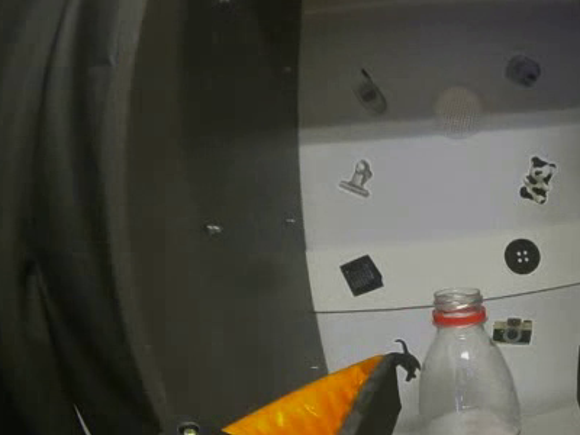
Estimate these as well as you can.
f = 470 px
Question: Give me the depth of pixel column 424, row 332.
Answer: About 18 inches.

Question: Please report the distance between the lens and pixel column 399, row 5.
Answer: I'd say 18 inches.

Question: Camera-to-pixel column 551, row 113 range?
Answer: Depth: 16 inches.

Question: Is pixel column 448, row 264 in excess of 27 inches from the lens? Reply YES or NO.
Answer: NO

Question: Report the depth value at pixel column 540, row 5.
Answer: It's about 16 inches away.

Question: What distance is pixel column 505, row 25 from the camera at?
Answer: Maybe 17 inches.

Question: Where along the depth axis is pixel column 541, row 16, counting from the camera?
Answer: Roughly 16 inches.

